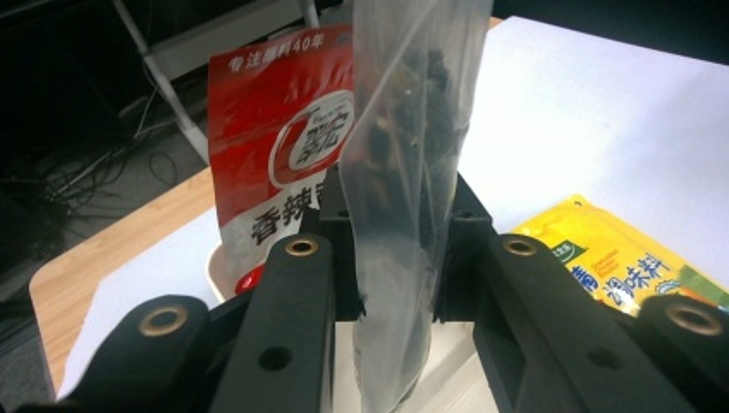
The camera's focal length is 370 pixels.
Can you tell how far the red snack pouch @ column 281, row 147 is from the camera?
21.0 centimetres or so.
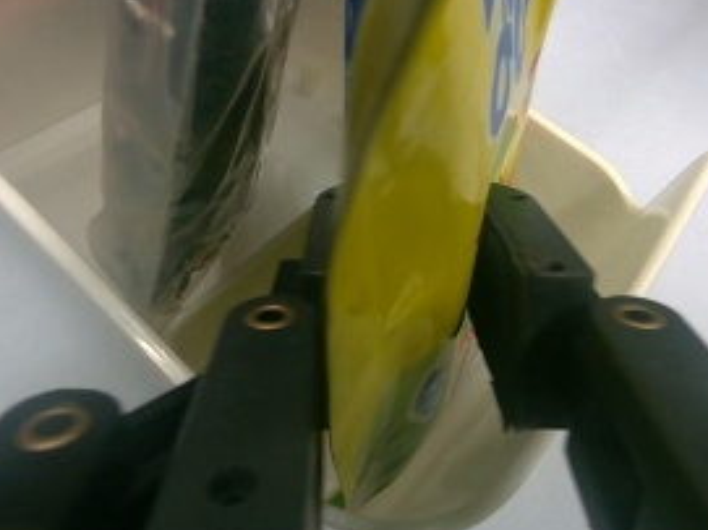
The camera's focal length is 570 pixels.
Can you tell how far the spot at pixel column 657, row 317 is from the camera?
7.3 centimetres or so.
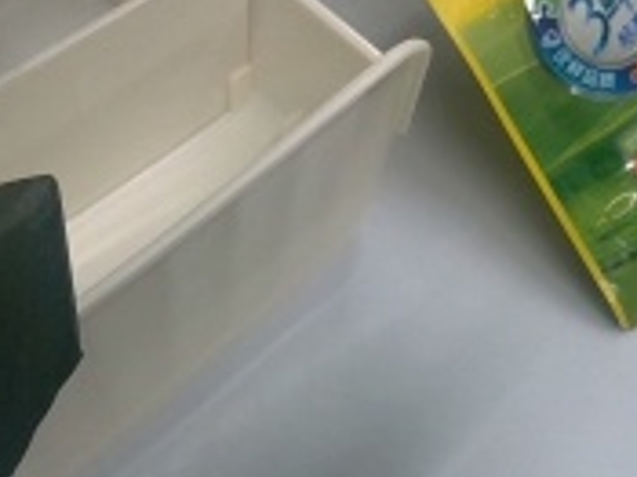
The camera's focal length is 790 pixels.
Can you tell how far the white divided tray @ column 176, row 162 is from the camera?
22.5 centimetres or so.
